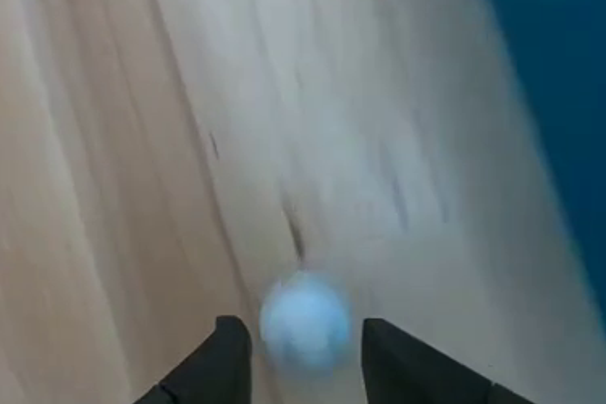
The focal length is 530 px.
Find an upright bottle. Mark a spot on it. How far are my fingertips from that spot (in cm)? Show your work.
Where the fingertips would meet: pixel (308, 337), depth: about 10.9 cm
Upright bottle: pixel (304, 322), depth: about 12.3 cm
Ahead = object depth - fingertip depth = 12.3 - 10.9 = 1.4 cm
Right of the fingertips: about 0.1 cm
Down from the fingertips: about -0.1 cm
Total distance = sqrt(ahead^2 + right^2 + down^2) = sqrt(1.4^2 + 0.1^2 + (-0.1)^2) = 1.4 cm
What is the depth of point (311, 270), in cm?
12.7
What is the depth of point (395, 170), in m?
0.127
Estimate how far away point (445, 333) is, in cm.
12.8
